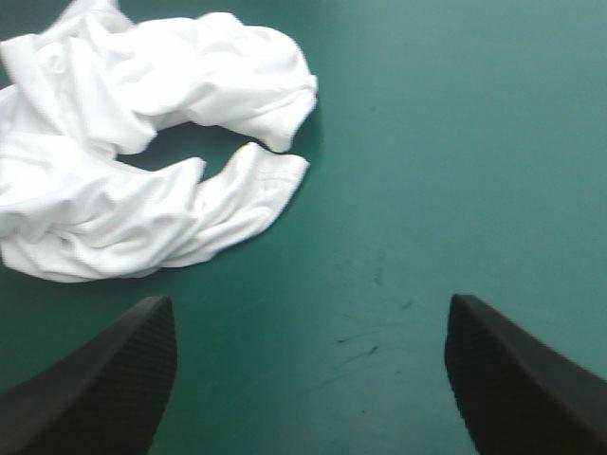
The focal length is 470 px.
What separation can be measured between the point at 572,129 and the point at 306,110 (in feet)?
0.59

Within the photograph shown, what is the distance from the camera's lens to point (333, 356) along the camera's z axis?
0.874ft

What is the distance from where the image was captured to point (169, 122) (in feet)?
1.19

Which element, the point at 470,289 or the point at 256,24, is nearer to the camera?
the point at 470,289

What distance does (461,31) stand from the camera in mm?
382

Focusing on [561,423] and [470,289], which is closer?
[561,423]

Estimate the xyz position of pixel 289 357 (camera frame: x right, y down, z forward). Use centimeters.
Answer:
(-0.7, 8.8, 27.1)

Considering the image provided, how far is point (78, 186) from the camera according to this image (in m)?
0.29

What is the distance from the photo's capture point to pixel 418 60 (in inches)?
14.74

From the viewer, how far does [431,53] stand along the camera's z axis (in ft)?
1.23

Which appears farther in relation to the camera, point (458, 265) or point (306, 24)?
point (306, 24)

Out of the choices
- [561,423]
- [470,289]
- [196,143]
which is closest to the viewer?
[561,423]

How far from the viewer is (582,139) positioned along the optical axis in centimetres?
31.1

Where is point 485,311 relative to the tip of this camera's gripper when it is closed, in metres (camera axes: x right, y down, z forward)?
(0.040, -0.008, -0.016)

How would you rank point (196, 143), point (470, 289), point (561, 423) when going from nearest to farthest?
point (561, 423) < point (470, 289) < point (196, 143)

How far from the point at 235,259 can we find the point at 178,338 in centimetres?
6.0

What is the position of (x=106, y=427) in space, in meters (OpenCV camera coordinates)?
(-0.035, 0.040, 0.085)

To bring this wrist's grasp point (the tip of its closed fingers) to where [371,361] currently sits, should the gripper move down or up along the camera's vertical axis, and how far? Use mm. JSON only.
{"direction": "down", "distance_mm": 55}

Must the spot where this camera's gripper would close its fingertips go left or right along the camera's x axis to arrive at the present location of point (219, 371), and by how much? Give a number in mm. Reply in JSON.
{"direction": "left", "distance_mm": 50}

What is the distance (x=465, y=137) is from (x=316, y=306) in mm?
157

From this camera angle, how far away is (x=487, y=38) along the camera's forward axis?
0.37m

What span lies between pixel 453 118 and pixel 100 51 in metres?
0.26

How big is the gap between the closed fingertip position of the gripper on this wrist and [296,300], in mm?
167

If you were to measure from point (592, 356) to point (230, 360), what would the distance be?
19.5cm

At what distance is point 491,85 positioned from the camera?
34.8cm

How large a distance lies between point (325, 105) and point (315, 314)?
0.549 feet

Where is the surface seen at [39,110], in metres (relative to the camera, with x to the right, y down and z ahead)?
(-0.185, -0.067, 0.332)
